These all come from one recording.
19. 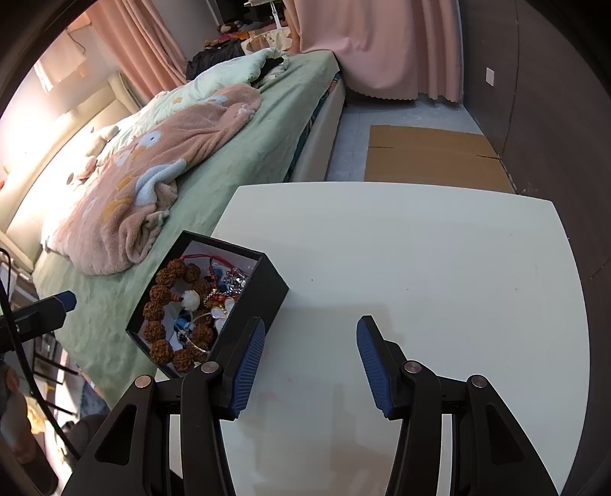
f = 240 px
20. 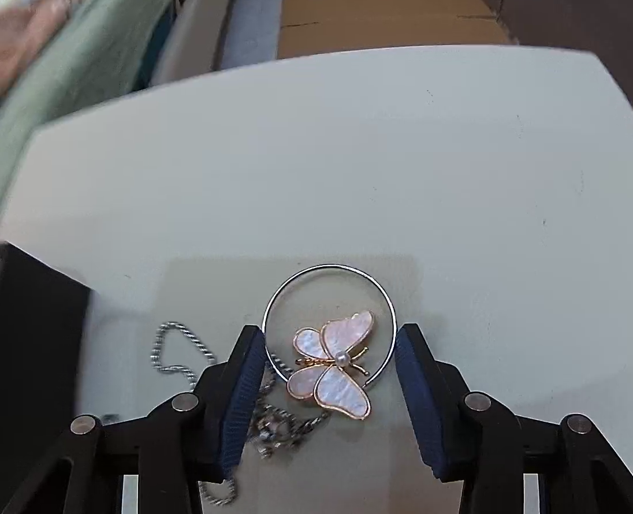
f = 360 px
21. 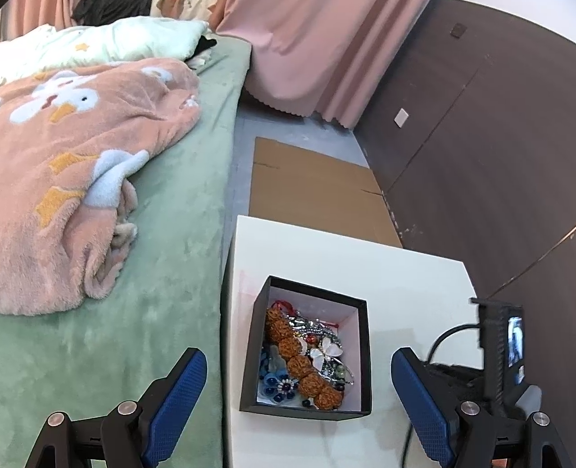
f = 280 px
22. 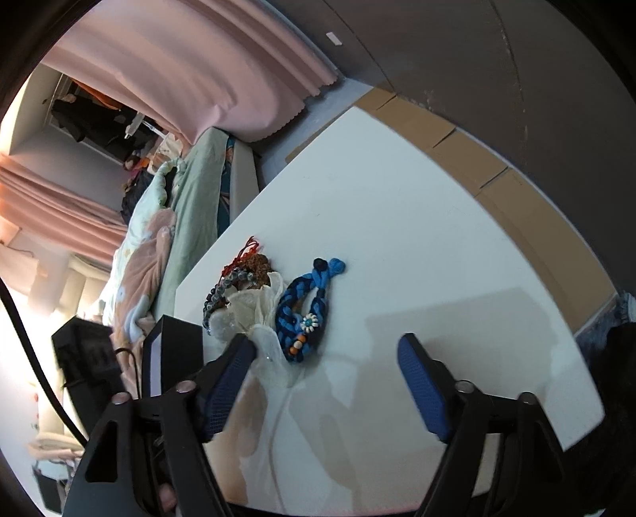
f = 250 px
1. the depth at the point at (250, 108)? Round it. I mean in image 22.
113 cm
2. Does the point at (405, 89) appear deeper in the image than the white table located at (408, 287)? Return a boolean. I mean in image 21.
true
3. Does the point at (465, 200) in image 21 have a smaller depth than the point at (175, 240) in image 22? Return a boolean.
false
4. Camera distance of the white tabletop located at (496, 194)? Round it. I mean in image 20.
14 cm
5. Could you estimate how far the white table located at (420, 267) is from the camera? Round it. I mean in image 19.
18 cm
